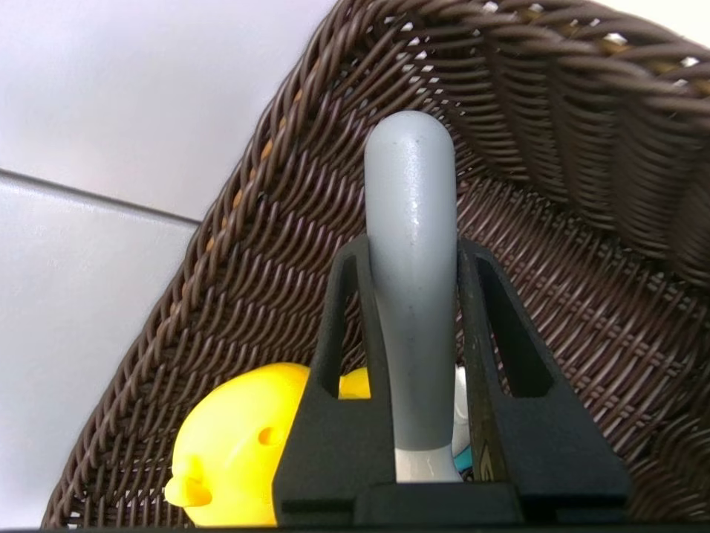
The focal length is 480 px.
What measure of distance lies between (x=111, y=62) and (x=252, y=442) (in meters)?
0.11

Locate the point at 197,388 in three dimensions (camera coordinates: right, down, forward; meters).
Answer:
(-0.069, 0.053, 0.212)

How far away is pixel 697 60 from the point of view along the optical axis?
0.320ft

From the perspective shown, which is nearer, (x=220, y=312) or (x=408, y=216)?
(x=408, y=216)

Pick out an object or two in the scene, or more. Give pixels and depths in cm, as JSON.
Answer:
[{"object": "yellow plastic toy", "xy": [232, 451], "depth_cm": 12.6}]

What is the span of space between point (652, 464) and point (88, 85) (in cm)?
21.8

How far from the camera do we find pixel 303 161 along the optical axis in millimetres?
175

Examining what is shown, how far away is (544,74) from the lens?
0.12 m

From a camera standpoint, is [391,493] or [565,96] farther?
[565,96]

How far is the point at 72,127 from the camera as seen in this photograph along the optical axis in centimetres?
13.9

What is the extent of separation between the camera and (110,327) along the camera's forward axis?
18.9cm

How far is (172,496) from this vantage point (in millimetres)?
127

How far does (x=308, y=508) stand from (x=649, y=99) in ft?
0.37

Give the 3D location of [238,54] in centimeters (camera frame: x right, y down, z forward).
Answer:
(-3.7, -6.7, 15.3)

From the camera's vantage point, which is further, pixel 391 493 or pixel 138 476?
pixel 138 476

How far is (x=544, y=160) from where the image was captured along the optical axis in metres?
0.17

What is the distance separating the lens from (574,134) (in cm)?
13.9

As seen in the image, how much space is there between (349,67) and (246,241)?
0.236 ft
